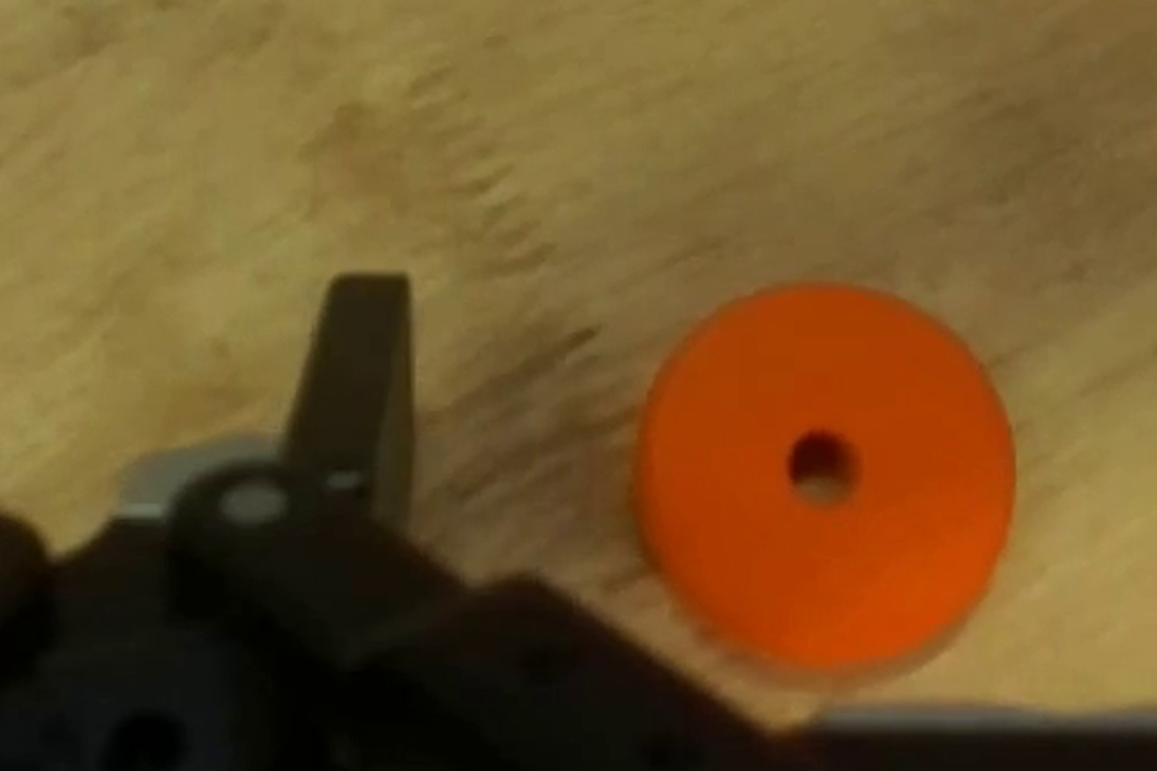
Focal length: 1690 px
How wide should I open the fingers to get around the orange disk? Roughly is fine.
Answer:
37 mm
